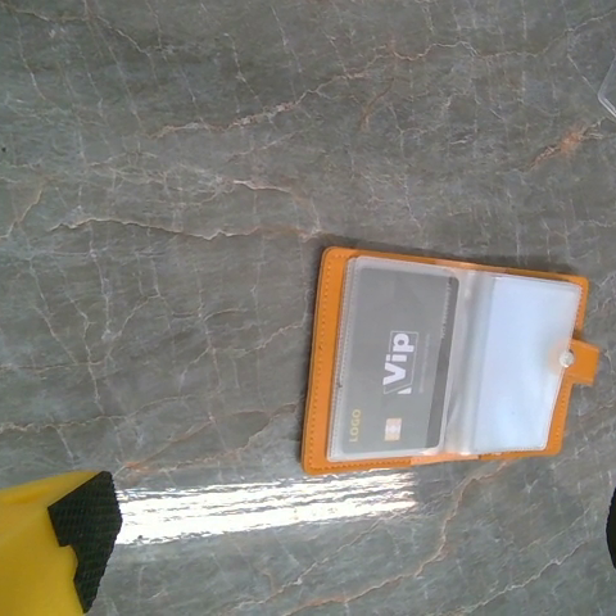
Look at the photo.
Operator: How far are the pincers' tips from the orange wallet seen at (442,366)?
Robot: 16.0 centimeters
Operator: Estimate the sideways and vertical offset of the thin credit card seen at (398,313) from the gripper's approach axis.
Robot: right by 1.6 centimeters, down by 3.2 centimeters
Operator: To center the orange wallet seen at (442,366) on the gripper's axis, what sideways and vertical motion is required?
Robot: right by 3.8 centimeters, down by 6.1 centimeters
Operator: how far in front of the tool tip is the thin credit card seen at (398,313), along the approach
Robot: 14.1 centimeters
